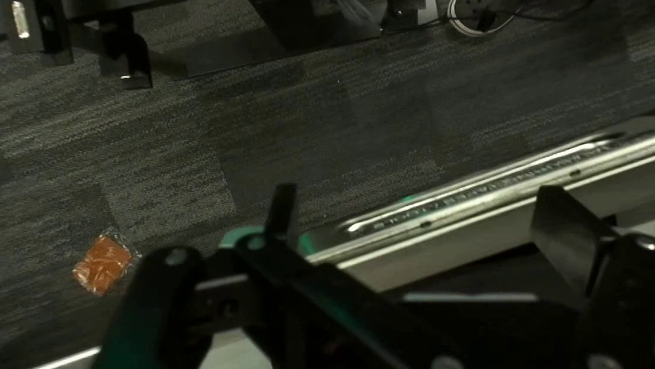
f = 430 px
Let me know the depth of point (490,84).
0.984 meters
How far does point (335,155) lie from the point of view of this shot?
1.017 meters
Taking 0.55 meters as the threshold, is point (101,190) beyond it from the camera? True or false?
True
What is the Euclidean distance between point (477,87) and point (101,190)?
0.915 meters
